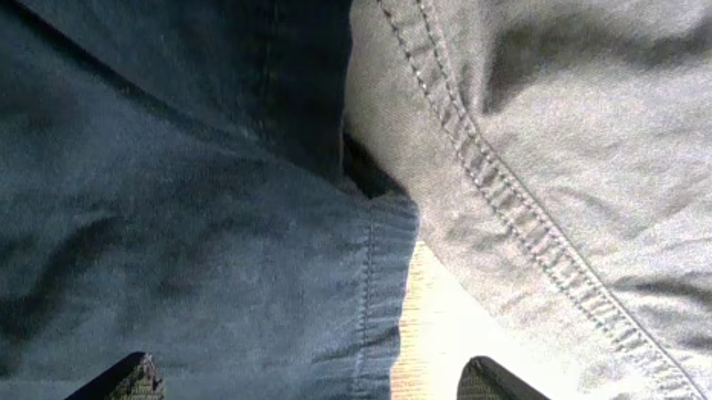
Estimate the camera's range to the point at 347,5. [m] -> 0.11 m
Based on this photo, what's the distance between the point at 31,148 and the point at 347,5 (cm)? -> 9 cm
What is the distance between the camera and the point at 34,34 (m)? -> 0.11 m
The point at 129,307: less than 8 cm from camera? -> no
